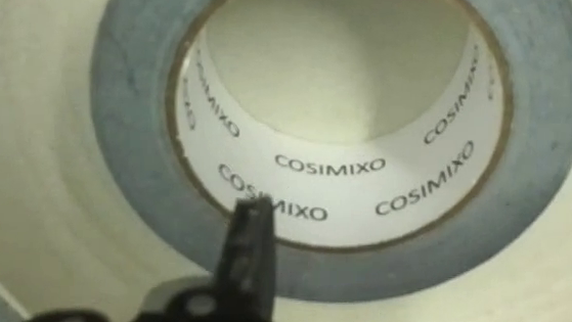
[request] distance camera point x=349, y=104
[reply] 9.1 inches
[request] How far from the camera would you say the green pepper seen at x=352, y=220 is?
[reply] not visible
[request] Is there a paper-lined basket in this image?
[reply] no
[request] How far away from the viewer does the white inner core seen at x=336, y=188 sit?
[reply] 8.6 inches
